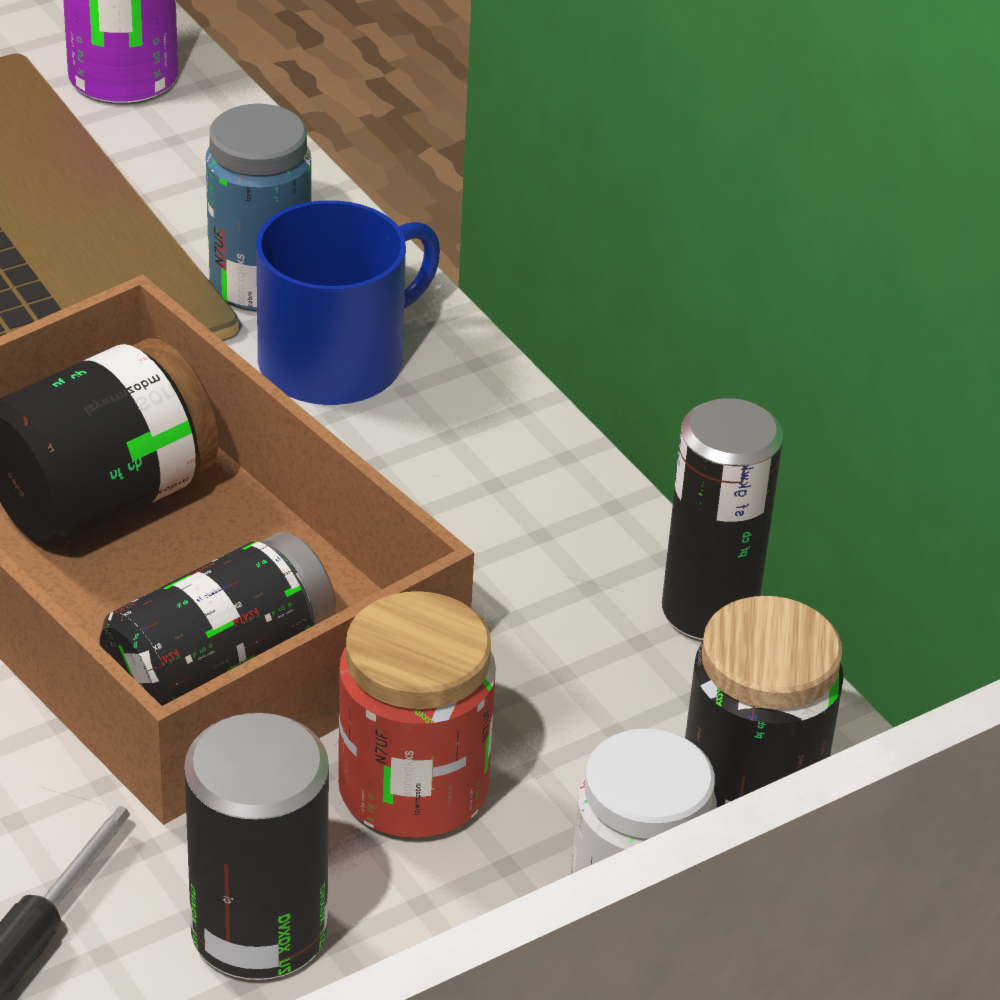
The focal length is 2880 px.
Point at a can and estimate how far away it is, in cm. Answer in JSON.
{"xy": [257, 844], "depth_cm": 131.1}
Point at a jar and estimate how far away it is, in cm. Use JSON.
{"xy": [219, 616], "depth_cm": 147.9}
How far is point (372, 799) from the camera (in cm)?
143.4
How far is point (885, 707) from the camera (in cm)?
220.7
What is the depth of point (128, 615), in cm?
147.1
